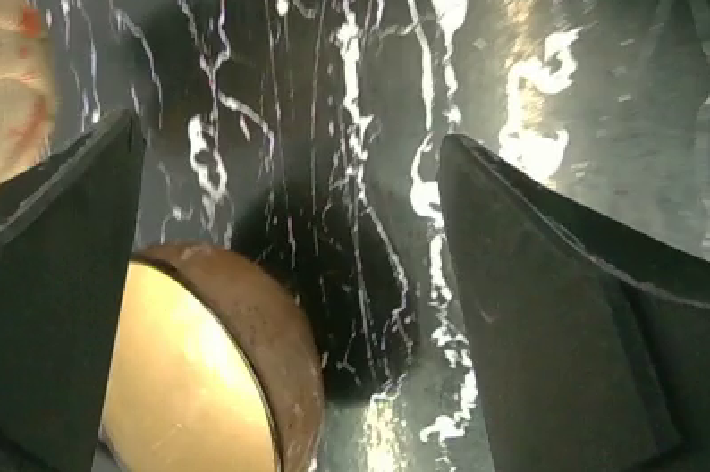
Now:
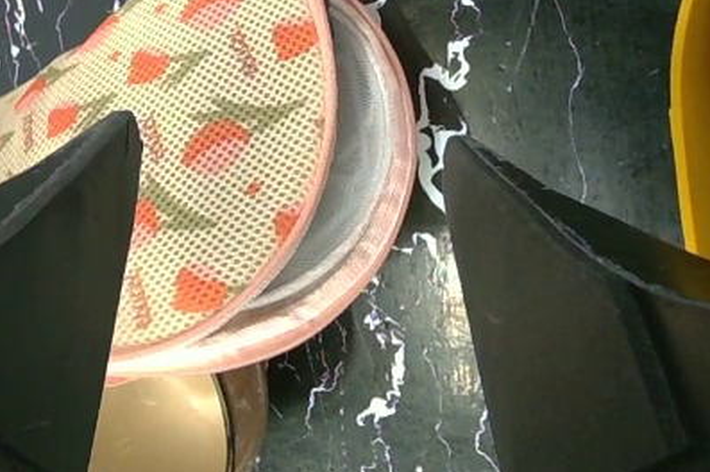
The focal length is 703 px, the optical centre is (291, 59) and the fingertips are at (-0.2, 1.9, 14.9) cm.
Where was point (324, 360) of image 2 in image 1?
[387, 367]
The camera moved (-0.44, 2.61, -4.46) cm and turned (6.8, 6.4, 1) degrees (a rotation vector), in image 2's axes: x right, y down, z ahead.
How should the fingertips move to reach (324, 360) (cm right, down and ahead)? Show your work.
Match in image 1: (387, 367)
Lens distortion: small
Corrected for the turn = (387, 367) rotated by (-6.8, -6.4, -1) degrees = (318, 468)
Shift in y = 468 - 360 = 108 px
Pixels from centre = 468 - 59 = 409 px
Depth = (focal length * move down - pixels from centre * move ahead) / shift = (703 * 2.61 - 409 * (-4.46)) / 108 = (1834.83 - (-1824.14)) / 108 = 3658.97 / 108 = 33.9 cm
Right of the camera = (x - centre x) * depth / focal length = (324 - 291) * 33.9 / 703 = 1.6 cm
Down from the camera = (y - centre y) * depth / focal length = (360 - 59) * 33.9 / 703 = 14.5 cm
Offset = (right, down, depth) - fingertips = (1.6, 14.5, 33.9) - (-0.2, 1.9, 14.9) = (1.8, 12.6, 19.0) cm
If I closed now, would that point be between the fingertips? no
